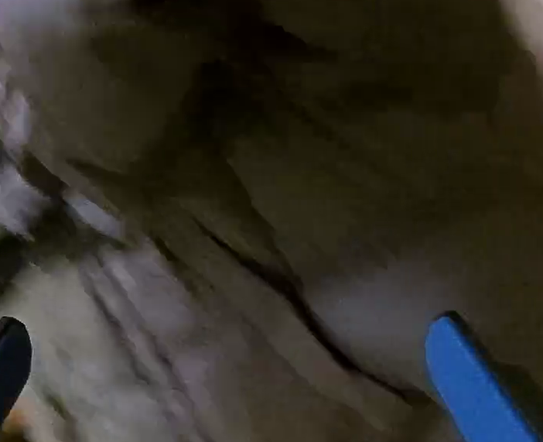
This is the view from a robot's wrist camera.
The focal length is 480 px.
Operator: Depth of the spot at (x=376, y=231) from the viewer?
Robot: Around 20.5 centimetres.
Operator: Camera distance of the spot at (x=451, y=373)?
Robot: It's about 10.8 centimetres away.
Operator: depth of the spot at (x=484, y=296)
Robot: Approximately 18.1 centimetres.
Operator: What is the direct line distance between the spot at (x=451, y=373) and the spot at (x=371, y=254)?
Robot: 10.1 centimetres
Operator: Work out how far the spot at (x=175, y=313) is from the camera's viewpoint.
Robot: Roughly 30.3 centimetres from the viewpoint.
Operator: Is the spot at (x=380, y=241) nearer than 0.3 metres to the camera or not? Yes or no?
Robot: Yes.
